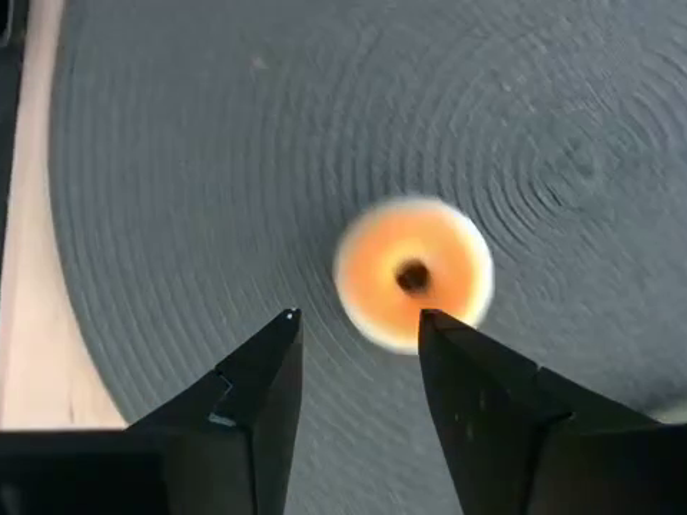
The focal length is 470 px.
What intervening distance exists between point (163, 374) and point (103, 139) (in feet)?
0.292

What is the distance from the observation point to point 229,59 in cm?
15.8

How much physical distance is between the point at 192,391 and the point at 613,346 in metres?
0.150

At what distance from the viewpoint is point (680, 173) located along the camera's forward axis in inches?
6.10

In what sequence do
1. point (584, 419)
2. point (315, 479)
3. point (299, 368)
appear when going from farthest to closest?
point (315, 479), point (299, 368), point (584, 419)

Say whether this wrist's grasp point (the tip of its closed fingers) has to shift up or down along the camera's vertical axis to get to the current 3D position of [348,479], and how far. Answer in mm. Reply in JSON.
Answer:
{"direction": "down", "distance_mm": 66}

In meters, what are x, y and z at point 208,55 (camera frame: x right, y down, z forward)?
(-0.047, -0.070, 0.158)

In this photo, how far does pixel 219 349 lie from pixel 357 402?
2.12 inches

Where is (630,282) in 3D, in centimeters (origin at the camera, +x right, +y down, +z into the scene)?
(9.7, 0.8, 16.0)

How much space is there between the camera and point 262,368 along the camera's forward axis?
0.074 metres

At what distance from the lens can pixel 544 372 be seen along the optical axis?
76 millimetres

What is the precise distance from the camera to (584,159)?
156 millimetres

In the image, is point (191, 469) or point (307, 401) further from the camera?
point (307, 401)

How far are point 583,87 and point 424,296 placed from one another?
0.086 metres

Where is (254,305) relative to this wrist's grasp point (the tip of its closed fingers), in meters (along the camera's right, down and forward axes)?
(-0.039, 0.000, 0.058)

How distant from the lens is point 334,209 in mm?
162

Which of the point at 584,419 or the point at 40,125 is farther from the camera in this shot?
the point at 40,125

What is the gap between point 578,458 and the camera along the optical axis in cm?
5.5

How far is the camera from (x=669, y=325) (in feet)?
0.529

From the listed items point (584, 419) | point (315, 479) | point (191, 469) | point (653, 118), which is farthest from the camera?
point (315, 479)

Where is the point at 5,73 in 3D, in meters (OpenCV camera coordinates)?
(-0.123, -0.067, 0.162)

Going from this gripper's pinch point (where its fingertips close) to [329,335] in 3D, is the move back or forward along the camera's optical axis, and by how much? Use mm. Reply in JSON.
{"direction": "forward", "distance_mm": 58}

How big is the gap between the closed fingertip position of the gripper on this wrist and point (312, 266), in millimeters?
59

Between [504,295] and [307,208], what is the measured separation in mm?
75

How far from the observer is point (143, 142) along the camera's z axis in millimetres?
162

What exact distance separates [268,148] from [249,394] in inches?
4.39

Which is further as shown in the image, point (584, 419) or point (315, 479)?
point (315, 479)
